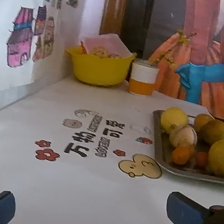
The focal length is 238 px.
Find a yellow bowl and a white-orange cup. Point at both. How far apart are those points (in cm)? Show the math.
Yellow bowl: pixel (100, 67), depth ≈ 64.3 cm
White-orange cup: pixel (142, 76), depth ≈ 67.0 cm
Difference in the image plane ≈ 12.7 cm
Depth difference = 67.0 - 64.3 = 2.7 cm
Straight-line distance = √(difference in the image plane² + depth difference²) = √(12.7² + 2.7²) = 13.0 cm
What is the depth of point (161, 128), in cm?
45.2
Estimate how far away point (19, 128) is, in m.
0.350
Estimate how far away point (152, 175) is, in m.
0.294
